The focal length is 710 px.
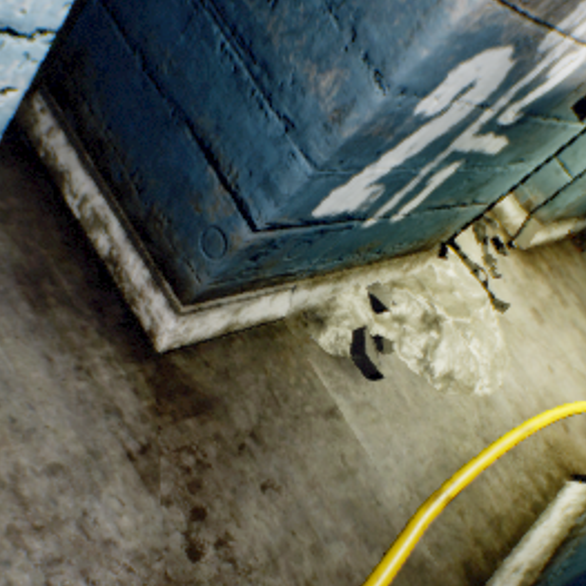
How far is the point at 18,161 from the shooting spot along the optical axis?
2826 mm

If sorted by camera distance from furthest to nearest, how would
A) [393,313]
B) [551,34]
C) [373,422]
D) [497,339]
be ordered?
[497,339] > [393,313] > [373,422] > [551,34]

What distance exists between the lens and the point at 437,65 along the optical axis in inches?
82.5

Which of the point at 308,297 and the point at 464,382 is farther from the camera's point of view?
the point at 464,382

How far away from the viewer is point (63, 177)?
9.30ft

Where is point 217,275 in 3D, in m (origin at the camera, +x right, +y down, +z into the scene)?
(-0.26, -0.05, 2.57)

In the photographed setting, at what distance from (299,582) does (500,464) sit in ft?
5.69

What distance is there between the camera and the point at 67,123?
2865 millimetres

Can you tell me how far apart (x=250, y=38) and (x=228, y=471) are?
145cm

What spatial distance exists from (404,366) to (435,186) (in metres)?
1.03

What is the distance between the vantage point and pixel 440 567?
2981 mm

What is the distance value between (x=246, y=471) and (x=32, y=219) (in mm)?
1212

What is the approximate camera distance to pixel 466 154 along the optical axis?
301 cm

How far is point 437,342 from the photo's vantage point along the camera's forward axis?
12.8ft

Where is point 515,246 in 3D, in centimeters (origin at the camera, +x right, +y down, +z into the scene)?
(178, -34, 569)

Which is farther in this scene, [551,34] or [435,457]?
[435,457]

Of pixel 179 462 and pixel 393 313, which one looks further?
pixel 393 313

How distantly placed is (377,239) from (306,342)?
590mm

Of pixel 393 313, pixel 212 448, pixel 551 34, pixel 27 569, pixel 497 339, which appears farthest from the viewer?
pixel 497 339

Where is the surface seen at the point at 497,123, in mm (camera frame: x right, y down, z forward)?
(815, -649, 2882)

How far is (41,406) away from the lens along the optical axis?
2.24m

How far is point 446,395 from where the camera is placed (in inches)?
151

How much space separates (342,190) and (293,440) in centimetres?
103
